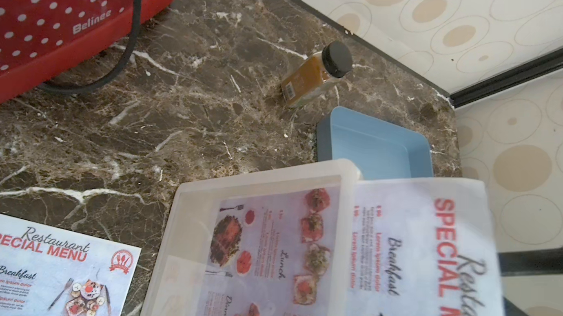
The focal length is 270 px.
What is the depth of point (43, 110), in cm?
27.3
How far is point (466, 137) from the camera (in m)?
0.752
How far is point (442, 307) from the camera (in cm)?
12.8
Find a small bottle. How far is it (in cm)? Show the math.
Location: (326, 65)
Edges: (285, 99), (348, 49)
Apparent span = sqrt((348 - 285)**2 + (99 - 49)**2) = 80 px
Physical span ~ 10.9 cm
Depth = focal length * physical span / apparent span = 270 * 10.9 / 80 = 36.8 cm
